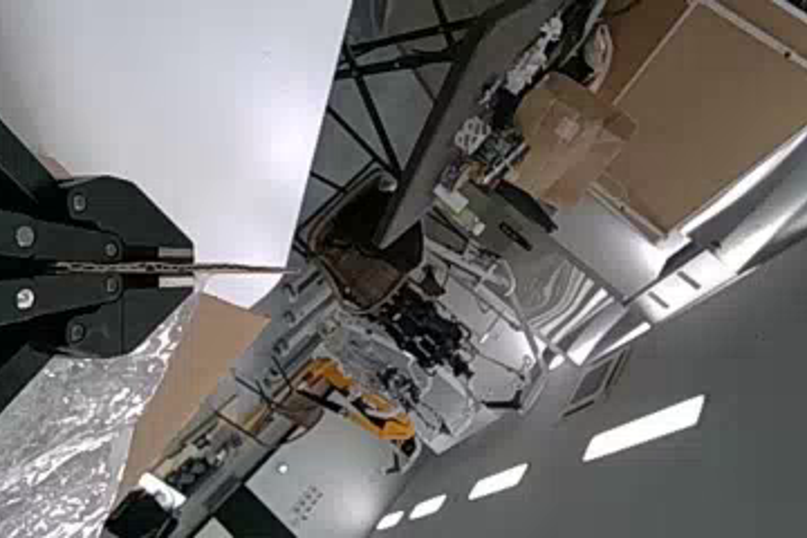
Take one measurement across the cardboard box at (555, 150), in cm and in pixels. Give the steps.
Physical span ~ 36.4 cm
Edge pixels: (528, 192), (593, 95)
Apparent span = sqrt((593 - 528)**2 + (192 - 95)**2) = 117 px
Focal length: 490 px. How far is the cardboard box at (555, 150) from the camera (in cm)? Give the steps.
Distance = focal length * physical span / apparent span = 490 * 36.4 / 117 = 152.4 cm
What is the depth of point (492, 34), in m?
0.925
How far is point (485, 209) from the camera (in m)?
4.733
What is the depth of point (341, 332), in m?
5.356
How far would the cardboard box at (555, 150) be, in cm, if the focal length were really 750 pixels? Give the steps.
Distance = focal length * physical span / apparent span = 750 * 36.4 / 117 = 233.3 cm
